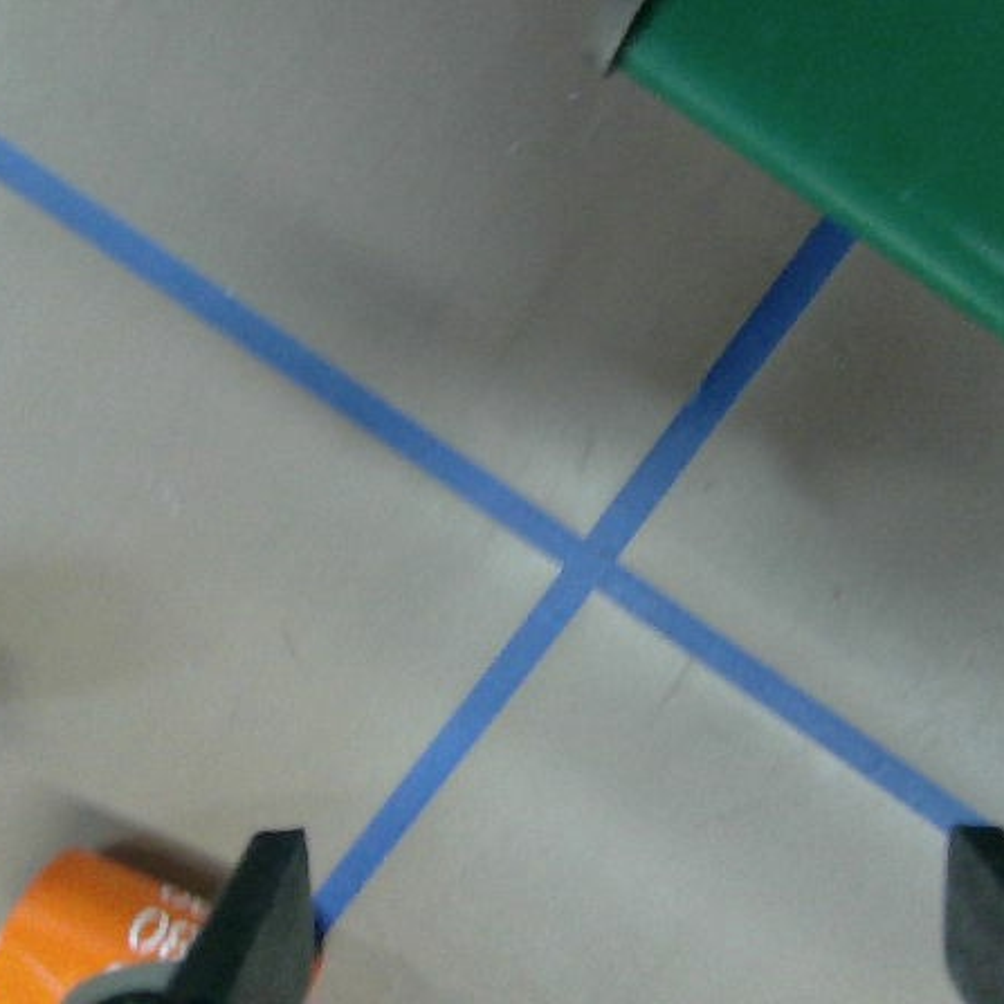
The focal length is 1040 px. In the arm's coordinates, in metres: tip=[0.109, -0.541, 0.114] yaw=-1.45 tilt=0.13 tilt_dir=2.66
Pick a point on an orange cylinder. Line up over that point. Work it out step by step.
Orange cylinder: pixel (93, 915)
Where the gripper would land: (631, 591)
Offset right in the picture ≈ -0.141 m
Offset up in the picture ≈ -0.082 m
Picture right, in the arm's axes = (cos(yaw), sin(yaw)) = (cos(-1.45), sin(-1.45)) = (0.121, -0.993)
Picture up, in the arm's axes = (-sin(yaw), cos(yaw)) = (0.993, 0.121)
Move = offset right * picture right + offset up * picture up = -0.141 * (0.121, -0.993) + (-0.082) * (0.993, 0.121) = (-0.098, 0.130) m
Target = tip + move = (0.109, -0.541) + (-0.098, 0.130) = (0.011, -0.411) m
Distance to move = sqrt((-0.098)^2 + 0.130^2) = 0.163 m
Already lined up (within 0.02 m)? 0.163 >= 0.02, so no
